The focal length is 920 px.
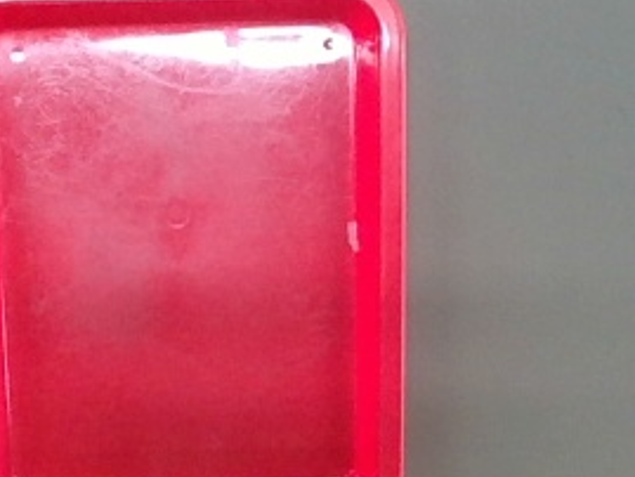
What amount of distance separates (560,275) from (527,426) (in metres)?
0.099

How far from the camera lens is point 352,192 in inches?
22.46

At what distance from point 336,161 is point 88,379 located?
206 mm

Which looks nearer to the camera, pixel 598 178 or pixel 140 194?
pixel 140 194

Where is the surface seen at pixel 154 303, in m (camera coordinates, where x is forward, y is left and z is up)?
(0.563, 0.103, -0.041)

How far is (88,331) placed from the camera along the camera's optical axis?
0.560m

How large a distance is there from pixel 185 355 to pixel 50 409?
0.304 ft

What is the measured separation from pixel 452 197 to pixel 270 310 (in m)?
0.132

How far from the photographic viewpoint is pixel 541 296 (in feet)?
1.950

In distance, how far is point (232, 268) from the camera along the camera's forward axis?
1.858 ft

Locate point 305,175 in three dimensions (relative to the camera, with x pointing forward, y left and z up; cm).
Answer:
(56.6, 0.9, 3.8)

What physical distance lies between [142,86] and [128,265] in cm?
11.0

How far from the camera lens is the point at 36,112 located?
540mm

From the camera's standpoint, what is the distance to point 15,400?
0.558 m

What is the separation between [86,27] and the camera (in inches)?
21.17

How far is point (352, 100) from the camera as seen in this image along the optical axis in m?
0.564

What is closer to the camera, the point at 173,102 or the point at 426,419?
the point at 173,102

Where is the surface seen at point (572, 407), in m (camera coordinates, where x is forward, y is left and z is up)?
(0.605, -0.159, -0.108)

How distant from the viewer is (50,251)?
0.551 metres

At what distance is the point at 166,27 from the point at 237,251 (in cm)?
14.3
